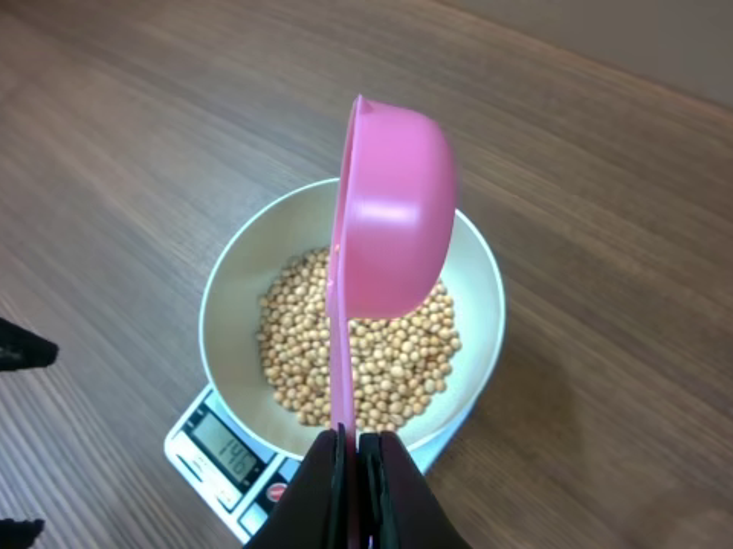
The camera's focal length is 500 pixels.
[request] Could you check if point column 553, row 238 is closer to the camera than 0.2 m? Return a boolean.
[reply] false
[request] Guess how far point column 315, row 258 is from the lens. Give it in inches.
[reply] roughly 13.2 in
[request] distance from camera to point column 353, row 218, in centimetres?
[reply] roughly 12.4 cm
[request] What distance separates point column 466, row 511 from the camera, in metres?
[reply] roughly 0.308 m
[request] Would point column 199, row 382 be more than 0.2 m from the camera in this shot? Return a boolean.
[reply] true
